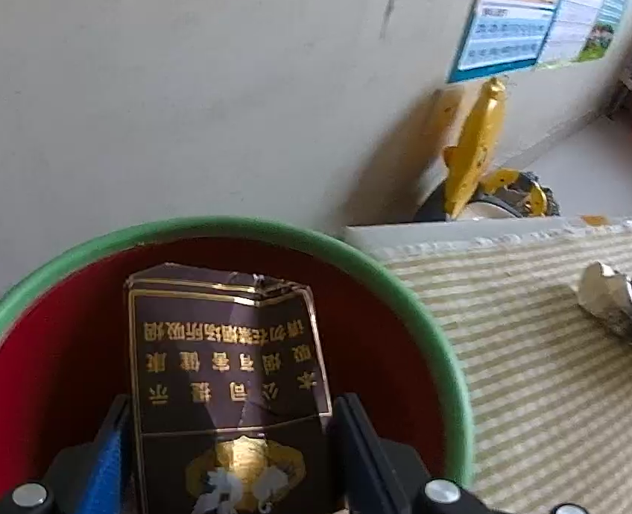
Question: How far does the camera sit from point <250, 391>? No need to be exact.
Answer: Roughly 4 in

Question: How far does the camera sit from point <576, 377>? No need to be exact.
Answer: Roughly 11 in

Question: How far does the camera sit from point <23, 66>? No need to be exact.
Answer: Roughly 9 in

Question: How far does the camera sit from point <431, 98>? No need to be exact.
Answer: Roughly 25 in

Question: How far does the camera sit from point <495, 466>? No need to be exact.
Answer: Roughly 9 in

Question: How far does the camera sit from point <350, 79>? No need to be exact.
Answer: Roughly 19 in

